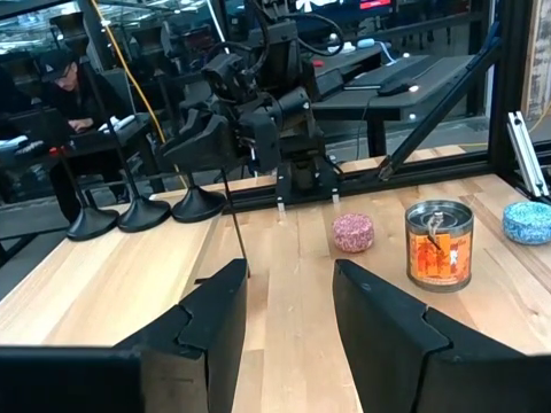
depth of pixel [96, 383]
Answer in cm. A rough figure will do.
About 3 centimetres.

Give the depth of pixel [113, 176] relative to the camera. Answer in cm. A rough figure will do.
About 261 centimetres.

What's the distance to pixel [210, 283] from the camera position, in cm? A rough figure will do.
About 8 centimetres.

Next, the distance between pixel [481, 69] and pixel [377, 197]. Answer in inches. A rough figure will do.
About 11 inches.

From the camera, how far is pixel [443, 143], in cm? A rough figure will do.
About 316 centimetres.

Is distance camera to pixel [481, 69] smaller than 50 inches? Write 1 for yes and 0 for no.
1

